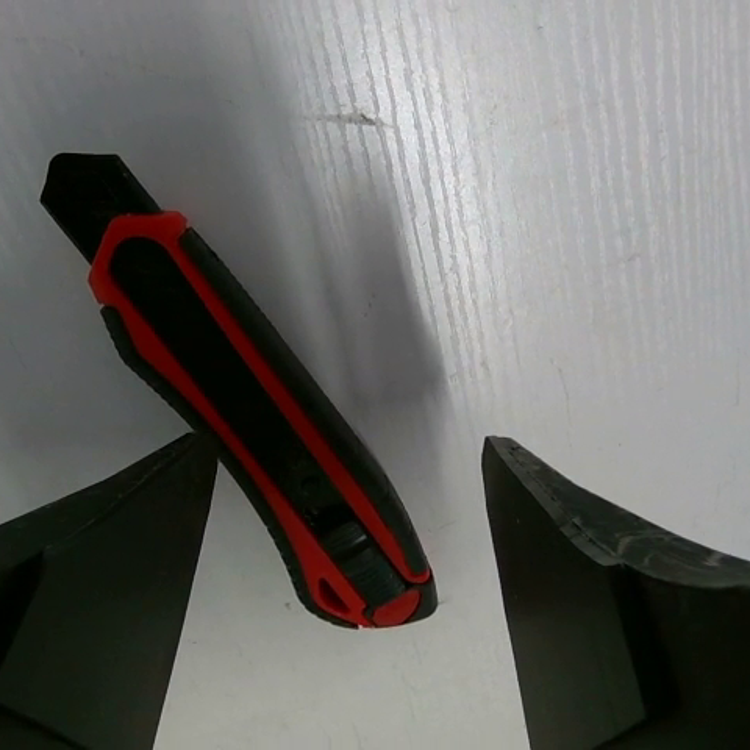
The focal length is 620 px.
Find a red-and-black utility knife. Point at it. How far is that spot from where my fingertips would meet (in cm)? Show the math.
Where the fingertips would meet: at (345, 450), depth ≈ 14.9 cm
Red-and-black utility knife: at (247, 413), depth ≈ 14.3 cm
Forward = object depth - fingertip depth = 14.3 - 14.9 = -0.6 cm
Right of the fingertips ≈ -2.3 cm
Down from the fingertips ≈ -0.9 cm
Distance = √(forward² + right² + down²) = √((-0.6)² + (-2.3)² + (-0.9)²) = 2.5 cm
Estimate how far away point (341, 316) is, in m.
0.165
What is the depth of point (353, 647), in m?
0.213
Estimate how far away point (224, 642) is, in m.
0.203
